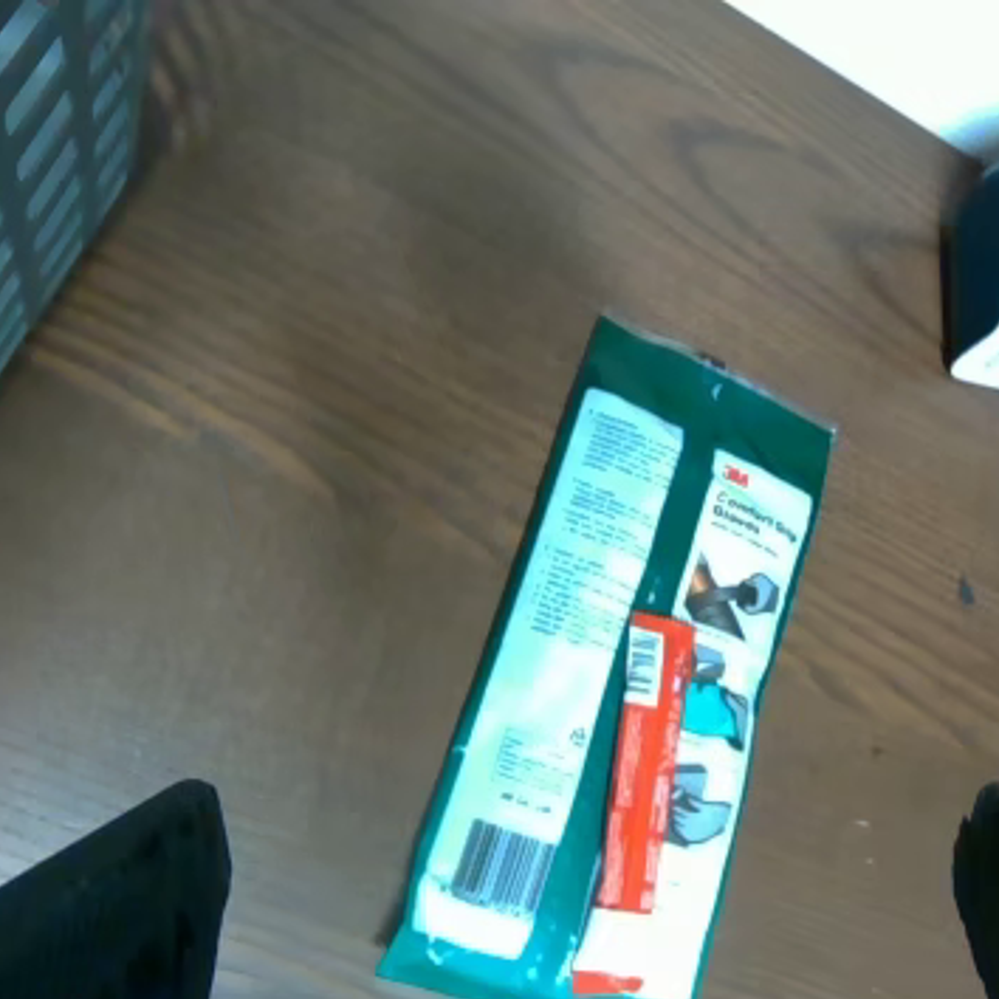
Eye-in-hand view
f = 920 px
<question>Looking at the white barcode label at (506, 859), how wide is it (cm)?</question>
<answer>3.6cm</answer>
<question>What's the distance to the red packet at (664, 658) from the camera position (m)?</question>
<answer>0.406m</answer>
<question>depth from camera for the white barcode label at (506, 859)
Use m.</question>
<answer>0.367m</answer>
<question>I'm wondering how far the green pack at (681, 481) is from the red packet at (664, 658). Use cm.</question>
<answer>8.4cm</answer>
